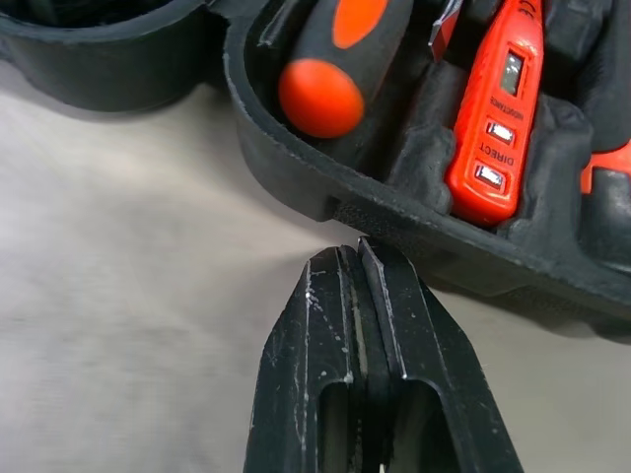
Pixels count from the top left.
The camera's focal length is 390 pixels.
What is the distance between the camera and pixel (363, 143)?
Somewhere near 11.6 centimetres.
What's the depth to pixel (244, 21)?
Estimated at 8.9 centimetres.
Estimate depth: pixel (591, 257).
Around 9.8 centimetres.
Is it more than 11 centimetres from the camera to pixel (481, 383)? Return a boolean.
False
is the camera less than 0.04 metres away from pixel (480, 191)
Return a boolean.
False
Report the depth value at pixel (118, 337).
The camera is 8.6 centimetres from pixel (118, 337).
